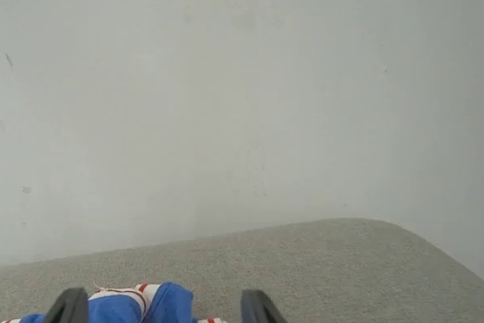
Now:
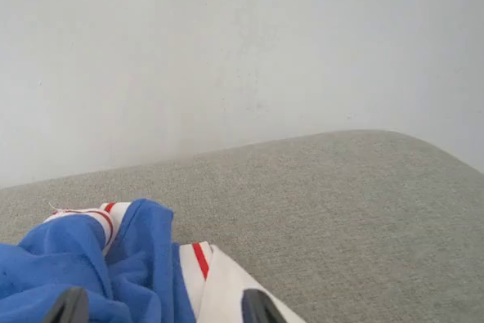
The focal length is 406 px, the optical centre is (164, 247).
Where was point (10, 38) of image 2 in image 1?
[59, 138]
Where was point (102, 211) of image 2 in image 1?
[137, 291]
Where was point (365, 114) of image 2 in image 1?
[358, 201]
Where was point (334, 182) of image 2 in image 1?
[326, 268]
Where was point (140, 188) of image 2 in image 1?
[164, 267]
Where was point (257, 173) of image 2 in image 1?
[262, 257]
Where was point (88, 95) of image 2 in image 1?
[120, 183]
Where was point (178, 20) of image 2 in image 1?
[197, 127]
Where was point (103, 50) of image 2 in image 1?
[134, 148]
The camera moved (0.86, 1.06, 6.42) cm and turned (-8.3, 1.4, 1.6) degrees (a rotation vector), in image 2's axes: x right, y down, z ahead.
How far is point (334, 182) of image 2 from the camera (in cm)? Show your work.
Match in image 1: (326, 268)
Lens distortion: small
Without the rotation = (326, 268) rotated by (8.3, -1.4, -1.6) degrees = (315, 205)
Shift in y = 205 − 182 = 23 px
Pixels from centre = 205 − 247 = -42 px
Depth = (focal length × move down − pixels from centre × move ahead) ÷ shift = (406 × 1.06 − (-42) × 6.42) ÷ 23 = (430.36 − (-269.64)) ÷ 23 = 700 ÷ 23 = 30.4 cm
